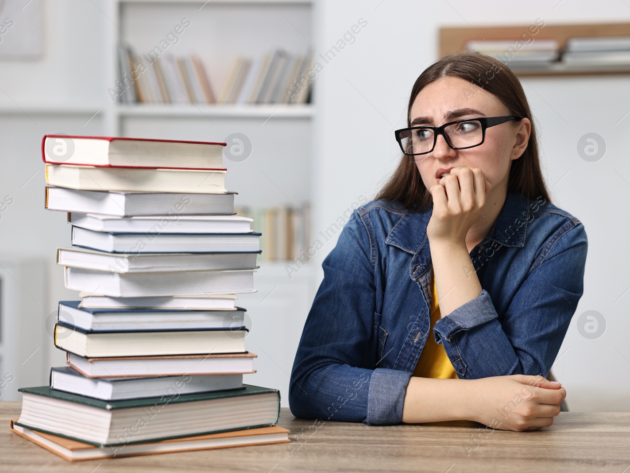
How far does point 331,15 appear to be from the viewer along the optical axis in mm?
2878

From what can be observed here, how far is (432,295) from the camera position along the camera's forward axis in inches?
53.6

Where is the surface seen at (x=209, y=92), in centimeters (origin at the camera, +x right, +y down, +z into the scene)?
(-53, -73, 325)

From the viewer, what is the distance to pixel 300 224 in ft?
10.5

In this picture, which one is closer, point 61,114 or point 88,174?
point 88,174

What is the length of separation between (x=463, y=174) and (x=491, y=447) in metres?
0.55

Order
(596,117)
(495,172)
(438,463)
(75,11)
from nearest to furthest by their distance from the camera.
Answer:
(438,463)
(495,172)
(596,117)
(75,11)

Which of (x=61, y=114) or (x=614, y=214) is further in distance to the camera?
(x=61, y=114)

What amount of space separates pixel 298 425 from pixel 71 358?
14.0 inches

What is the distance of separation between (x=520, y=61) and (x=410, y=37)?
489 millimetres

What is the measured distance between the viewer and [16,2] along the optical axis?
10.9 ft

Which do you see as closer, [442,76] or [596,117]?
[442,76]

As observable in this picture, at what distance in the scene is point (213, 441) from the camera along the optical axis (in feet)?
2.81

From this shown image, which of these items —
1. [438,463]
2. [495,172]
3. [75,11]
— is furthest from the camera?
[75,11]

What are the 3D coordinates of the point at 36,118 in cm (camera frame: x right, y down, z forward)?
(-144, -61, 335)

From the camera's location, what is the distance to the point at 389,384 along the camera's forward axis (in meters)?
1.04

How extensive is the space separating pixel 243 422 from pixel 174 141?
393 millimetres

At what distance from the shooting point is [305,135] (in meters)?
3.33

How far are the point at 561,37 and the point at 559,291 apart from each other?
6.25ft

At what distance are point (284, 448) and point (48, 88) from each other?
3011mm

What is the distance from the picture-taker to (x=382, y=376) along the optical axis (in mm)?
1065

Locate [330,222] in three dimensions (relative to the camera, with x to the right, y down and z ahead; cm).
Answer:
(7, -6, 293)

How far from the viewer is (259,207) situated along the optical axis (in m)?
3.35
